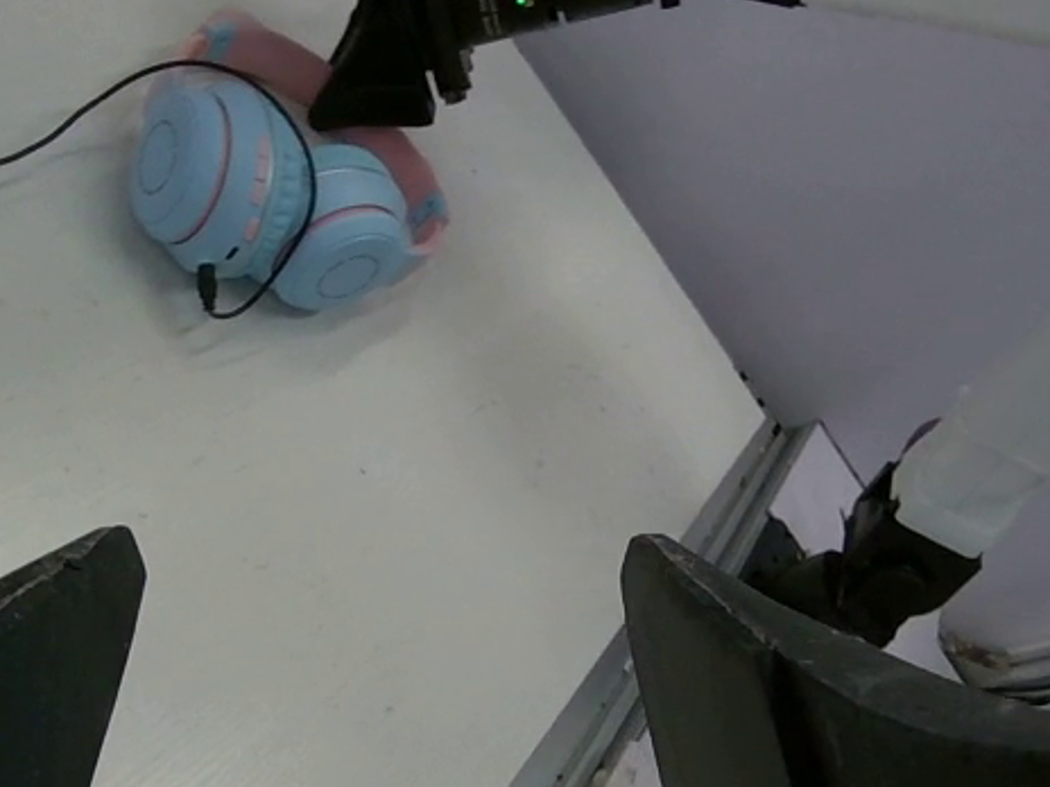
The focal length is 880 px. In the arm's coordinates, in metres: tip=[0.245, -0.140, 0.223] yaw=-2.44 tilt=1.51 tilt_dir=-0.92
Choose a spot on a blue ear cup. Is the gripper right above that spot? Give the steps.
Blue ear cup: at (216, 184)
Going straight down, the gripper lands at: (9, 785)
Error right in the picture: about 0.005 m
Error up in the picture: about 0.238 m
Picture right, in the arm's axes = (cos(yaw), sin(yaw)) = (cos(-2.44), sin(-2.44)) = (-0.764, -0.645)
Picture up, in the arm's axes = (-sin(yaw), cos(yaw)) = (0.645, -0.764)
Move = error right * picture right + error up * picture up = 0.005 * (-0.764, -0.645) + 0.238 * (0.645, -0.764) = (0.150, -0.185) m
New position = tip + move = (0.245, -0.140) + (0.150, -0.185) = (0.395, -0.325) m
Distance to move = sqrt(0.150^2 + (-0.185)^2) = 0.238 m
Lined up (within 0.02 m)? 0.238 >= 0.02, so no
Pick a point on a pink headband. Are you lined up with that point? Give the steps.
Pink headband: at (236, 41)
Going straight down, the gripper lands at: (9, 785)
Error right in the picture: about 0.008 m
Error up in the picture: about 0.387 m
Picture right, in the arm's axes = (cos(yaw), sin(yaw)) = (cos(-2.44), sin(-2.44)) = (-0.764, -0.645)
Picture up, in the arm's axes = (-sin(yaw), cos(yaw)) = (0.645, -0.764)
Move = error right * picture right + error up * picture up = 0.008 * (-0.764, -0.645) + 0.387 * (0.645, -0.764) = (0.244, -0.301) m
New position = tip + move = (0.245, -0.140) + (0.244, -0.301) = (0.489, -0.441) m
Distance to move = sqrt(0.244^2 + (-0.301)^2) = 0.387 m
Lined up (within 0.02 m)? 0.387 >= 0.02, so no
